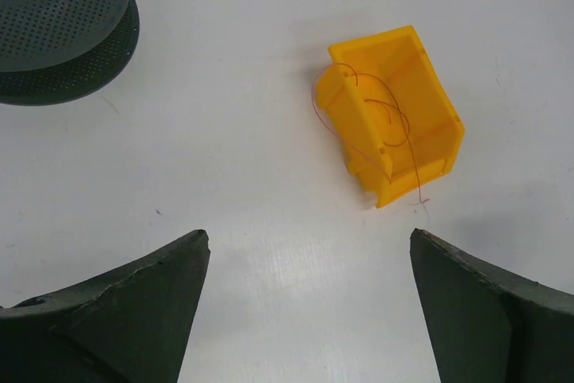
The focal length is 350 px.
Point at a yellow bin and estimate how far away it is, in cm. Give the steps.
Pixel: (386, 56)
Opposite edges: (351, 41), (423, 183)
Span in pixels = sqrt((423 - 351)^2 + (183 - 41)^2) = 159 px
Physical span ≈ 18.7 cm
Distance from the camera = focal length * physical span / span in pixels = 350 * 18.7 / 159 = 41.2 cm
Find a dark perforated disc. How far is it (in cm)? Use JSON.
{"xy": [57, 84], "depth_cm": 33.4}
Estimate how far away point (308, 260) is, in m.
0.388
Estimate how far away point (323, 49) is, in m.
0.449
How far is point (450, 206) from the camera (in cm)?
46.8
